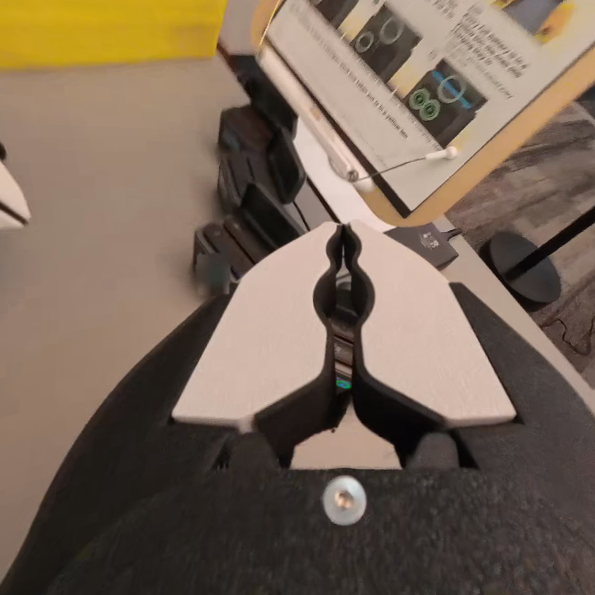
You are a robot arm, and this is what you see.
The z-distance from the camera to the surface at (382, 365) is 7.4 centimetres.
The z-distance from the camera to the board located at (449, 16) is 25.5 centimetres.
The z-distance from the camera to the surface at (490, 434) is 6.1 centimetres.
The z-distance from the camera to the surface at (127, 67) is 46.5 centimetres.
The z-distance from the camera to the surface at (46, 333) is 30.8 centimetres.
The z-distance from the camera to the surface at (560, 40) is 21.1 centimetres.
